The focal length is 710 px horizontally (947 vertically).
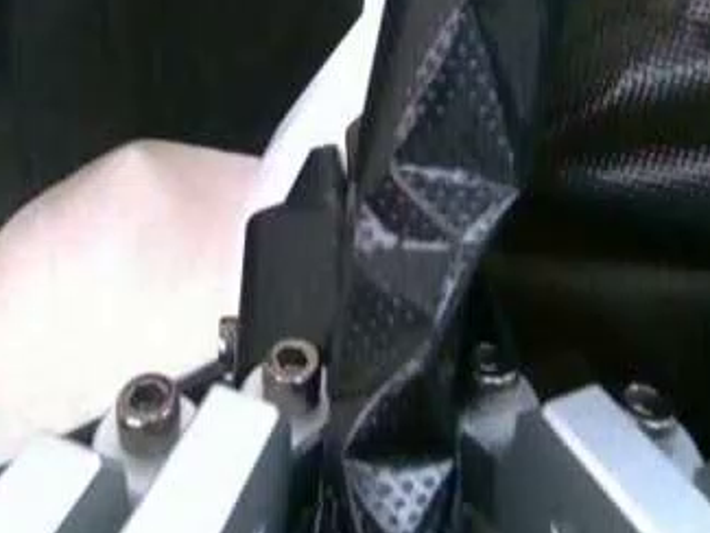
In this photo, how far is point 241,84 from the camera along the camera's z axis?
426 mm

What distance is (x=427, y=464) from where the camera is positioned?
9.3 centimetres

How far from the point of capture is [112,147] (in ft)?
1.361

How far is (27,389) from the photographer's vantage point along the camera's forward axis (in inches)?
17.69

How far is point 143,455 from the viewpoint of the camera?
0.089 m

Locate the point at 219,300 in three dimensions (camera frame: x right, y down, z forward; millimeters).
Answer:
(-105, 19, 541)

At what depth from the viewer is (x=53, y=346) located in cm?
45.0

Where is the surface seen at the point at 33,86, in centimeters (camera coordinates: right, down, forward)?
(-16.4, -6.9, 34.2)

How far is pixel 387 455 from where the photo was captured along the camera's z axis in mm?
93

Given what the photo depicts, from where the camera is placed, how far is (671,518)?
0.073m

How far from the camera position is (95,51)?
37.3cm
